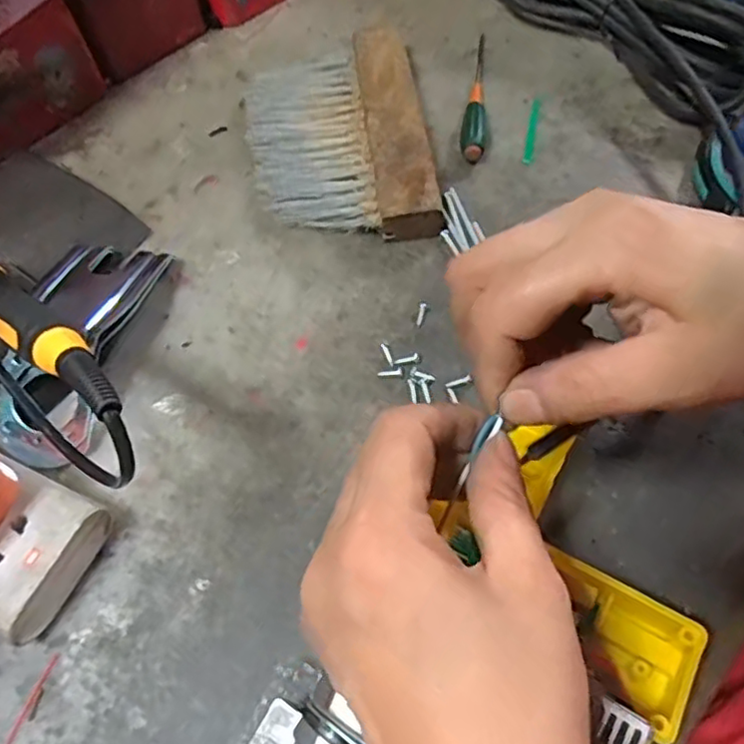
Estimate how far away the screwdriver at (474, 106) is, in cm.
44.5
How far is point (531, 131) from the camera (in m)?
0.426
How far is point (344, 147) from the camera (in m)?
0.409
